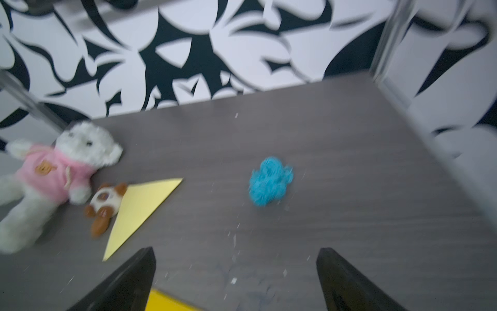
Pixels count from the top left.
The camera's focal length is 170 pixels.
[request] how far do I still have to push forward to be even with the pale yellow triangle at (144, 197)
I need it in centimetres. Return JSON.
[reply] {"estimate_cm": 24.6}
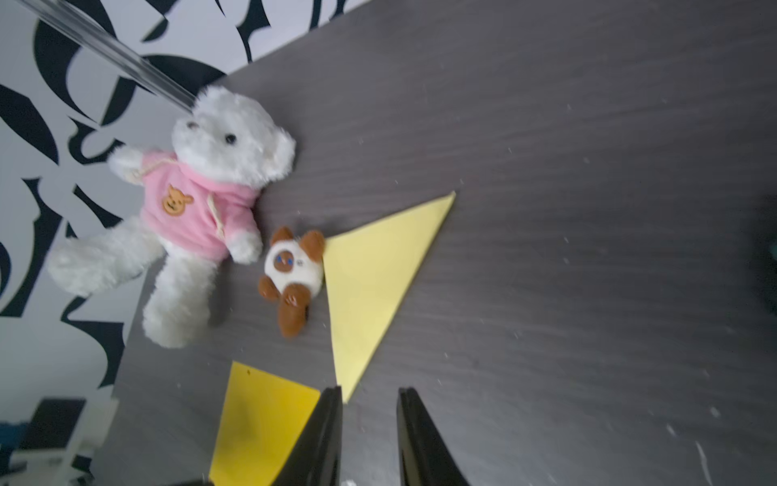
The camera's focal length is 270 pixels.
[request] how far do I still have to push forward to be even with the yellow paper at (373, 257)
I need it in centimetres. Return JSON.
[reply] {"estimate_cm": 16.6}
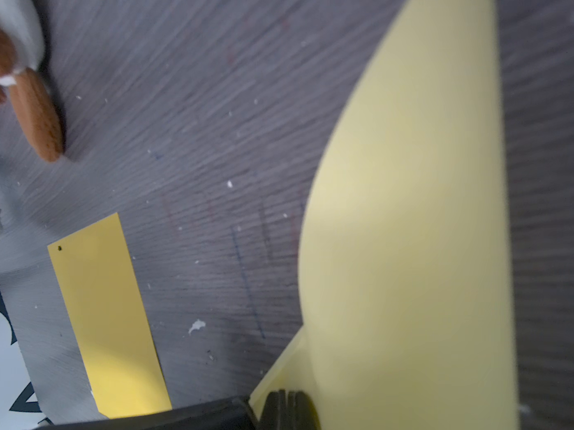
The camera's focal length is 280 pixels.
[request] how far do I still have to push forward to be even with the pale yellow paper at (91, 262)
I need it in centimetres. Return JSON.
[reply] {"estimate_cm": 9.5}
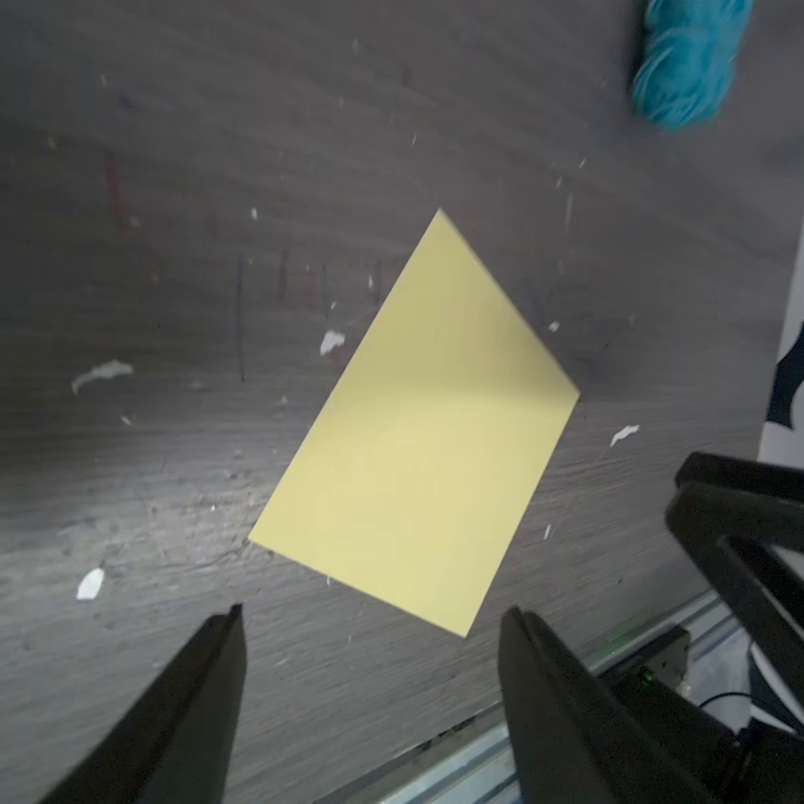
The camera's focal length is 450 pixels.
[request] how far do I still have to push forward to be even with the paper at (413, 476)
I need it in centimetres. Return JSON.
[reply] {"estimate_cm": 10.5}
